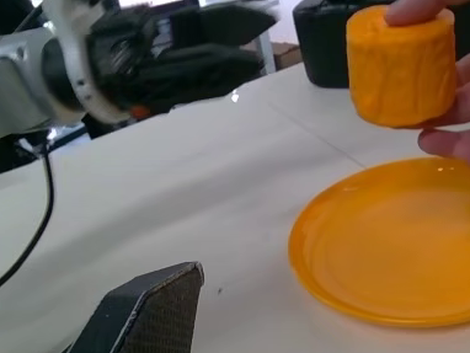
**Question:** How wide do my fingers need to spread to hold the yellow-orange fruit? No need to be exact.
**Answer:** 6cm.

**Question:** Along the viewing direction, how far away is the yellow-orange fruit? No need to be exact.
**Answer:** 25cm.

